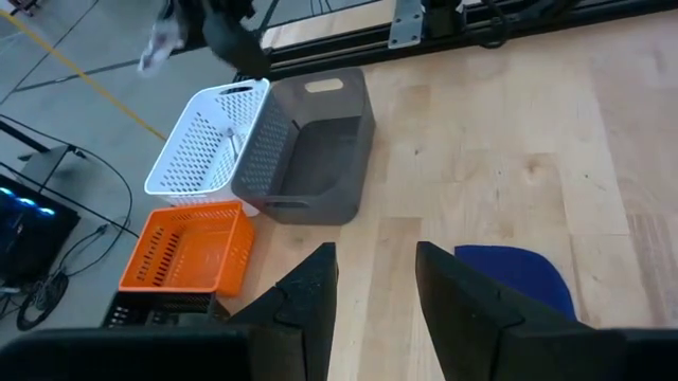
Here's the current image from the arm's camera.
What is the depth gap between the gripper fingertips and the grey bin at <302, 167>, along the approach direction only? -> Roughly 37.0cm ahead of the tips.
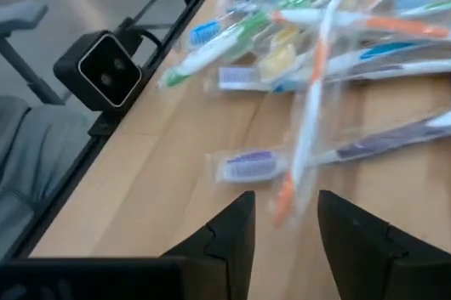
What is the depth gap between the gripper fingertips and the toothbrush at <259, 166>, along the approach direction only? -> Roughly 5.2cm ahead of the tips.
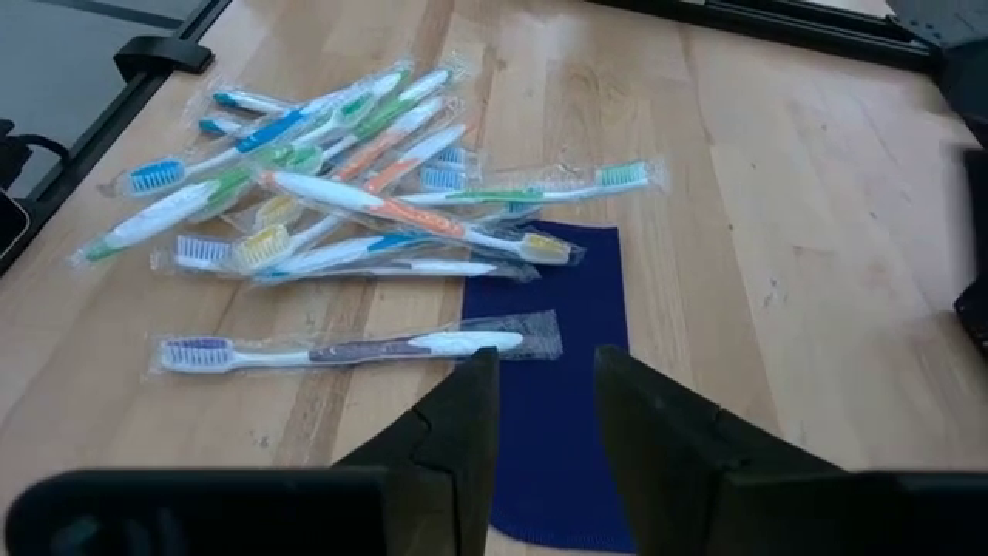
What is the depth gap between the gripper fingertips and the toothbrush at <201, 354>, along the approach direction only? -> Roughly 11.4cm ahead of the tips.
